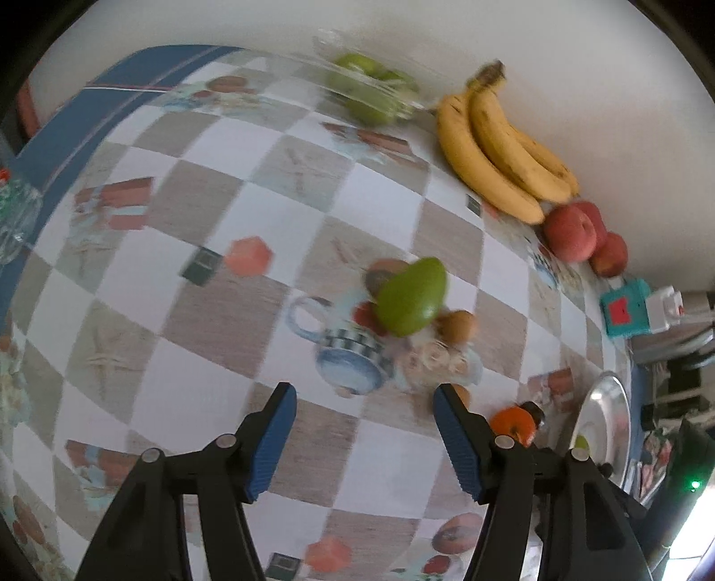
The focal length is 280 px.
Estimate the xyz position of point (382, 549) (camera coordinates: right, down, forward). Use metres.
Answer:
(0.014, 0.158, 0.134)

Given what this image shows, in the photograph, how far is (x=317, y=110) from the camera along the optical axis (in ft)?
0.709

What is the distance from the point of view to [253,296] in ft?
0.510

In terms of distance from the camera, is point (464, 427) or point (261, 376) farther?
point (261, 376)

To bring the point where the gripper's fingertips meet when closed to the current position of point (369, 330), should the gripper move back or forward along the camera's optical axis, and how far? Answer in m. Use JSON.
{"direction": "forward", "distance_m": 0.043}

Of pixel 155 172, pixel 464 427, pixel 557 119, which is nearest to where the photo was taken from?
pixel 464 427

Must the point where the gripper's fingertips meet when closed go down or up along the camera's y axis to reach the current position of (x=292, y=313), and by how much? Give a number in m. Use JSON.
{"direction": "up", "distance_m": 0.035}

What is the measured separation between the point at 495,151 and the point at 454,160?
4.4 cm

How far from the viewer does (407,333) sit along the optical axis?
163 millimetres

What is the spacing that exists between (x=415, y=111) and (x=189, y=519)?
35.3cm

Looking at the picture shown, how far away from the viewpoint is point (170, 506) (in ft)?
0.161

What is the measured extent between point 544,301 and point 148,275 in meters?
0.341

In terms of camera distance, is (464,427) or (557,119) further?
(557,119)

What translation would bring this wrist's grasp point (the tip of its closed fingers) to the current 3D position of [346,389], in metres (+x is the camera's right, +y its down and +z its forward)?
(-0.009, 0.010, 0.029)

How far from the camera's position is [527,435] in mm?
158

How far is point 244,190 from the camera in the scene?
0.168m

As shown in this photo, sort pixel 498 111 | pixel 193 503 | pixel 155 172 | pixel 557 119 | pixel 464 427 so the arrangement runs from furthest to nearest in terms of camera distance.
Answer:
1. pixel 557 119
2. pixel 498 111
3. pixel 155 172
4. pixel 193 503
5. pixel 464 427

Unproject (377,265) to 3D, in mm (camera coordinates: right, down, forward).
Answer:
(10, -34, 187)

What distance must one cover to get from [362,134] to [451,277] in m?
0.161

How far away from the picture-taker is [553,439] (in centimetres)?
20.5

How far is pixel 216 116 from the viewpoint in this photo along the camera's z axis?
0.573 feet

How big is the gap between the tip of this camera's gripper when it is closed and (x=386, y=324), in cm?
4.7

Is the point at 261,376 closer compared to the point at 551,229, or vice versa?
the point at 261,376

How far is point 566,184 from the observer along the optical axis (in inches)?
8.85

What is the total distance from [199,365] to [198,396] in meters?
0.018

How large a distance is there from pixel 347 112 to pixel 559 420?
0.386m

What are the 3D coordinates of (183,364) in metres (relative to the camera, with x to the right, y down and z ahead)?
(-0.102, 0.028, 0.132)
